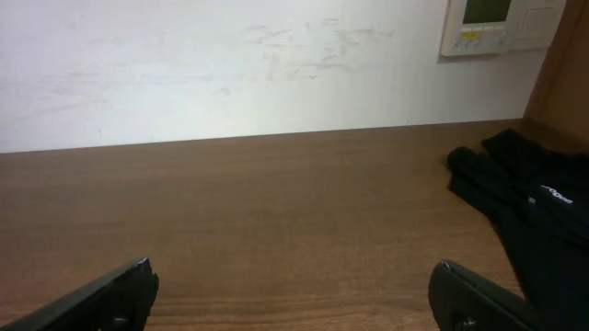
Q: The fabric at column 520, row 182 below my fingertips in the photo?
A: no
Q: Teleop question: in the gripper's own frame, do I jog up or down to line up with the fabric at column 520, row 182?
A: down
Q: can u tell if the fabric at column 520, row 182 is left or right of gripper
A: right
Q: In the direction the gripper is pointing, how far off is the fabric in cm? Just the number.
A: 29.0
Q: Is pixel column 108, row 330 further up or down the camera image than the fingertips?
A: down
